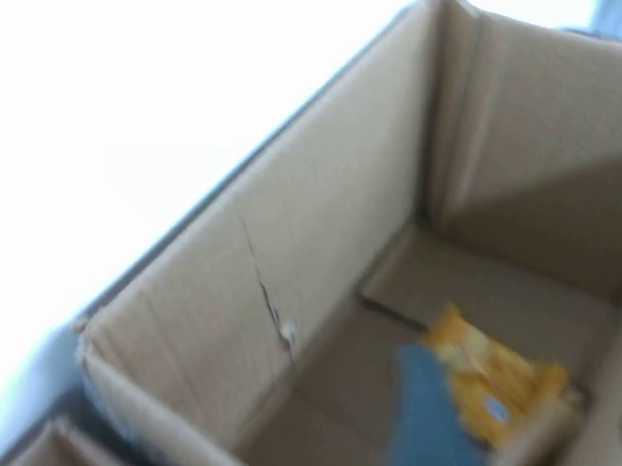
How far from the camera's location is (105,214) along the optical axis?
247mm

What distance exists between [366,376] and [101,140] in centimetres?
25.6

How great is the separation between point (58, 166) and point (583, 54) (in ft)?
0.961

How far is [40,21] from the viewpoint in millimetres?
189

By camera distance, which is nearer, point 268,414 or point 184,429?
point 184,429

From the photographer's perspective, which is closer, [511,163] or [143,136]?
[143,136]

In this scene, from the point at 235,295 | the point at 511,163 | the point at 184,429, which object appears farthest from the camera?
the point at 511,163

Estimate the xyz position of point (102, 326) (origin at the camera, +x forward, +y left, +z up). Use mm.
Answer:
(234, 81, -34)

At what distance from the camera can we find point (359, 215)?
1.329 feet

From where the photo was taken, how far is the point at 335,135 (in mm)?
327

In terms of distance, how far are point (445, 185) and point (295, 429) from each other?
226 mm

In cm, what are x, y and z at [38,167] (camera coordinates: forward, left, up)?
(21.1, 9.6, 2.6)

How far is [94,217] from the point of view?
24.3 cm

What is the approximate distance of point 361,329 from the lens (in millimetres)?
434

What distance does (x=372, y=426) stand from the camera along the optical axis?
0.385 metres

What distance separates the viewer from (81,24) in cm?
20.1

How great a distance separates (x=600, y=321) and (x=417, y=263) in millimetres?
138

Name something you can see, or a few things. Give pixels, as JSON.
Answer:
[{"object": "small yellow-orange packet", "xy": [487, 387]}]
